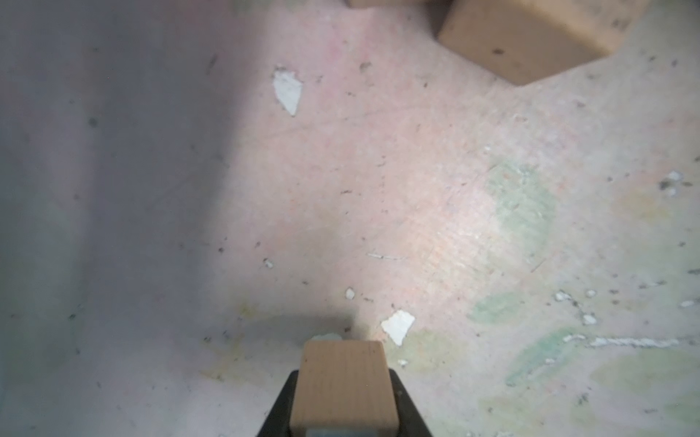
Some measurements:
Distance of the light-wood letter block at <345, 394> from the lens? 72 mm.
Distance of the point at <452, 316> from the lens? 97 mm.
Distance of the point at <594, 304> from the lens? 90 mm.
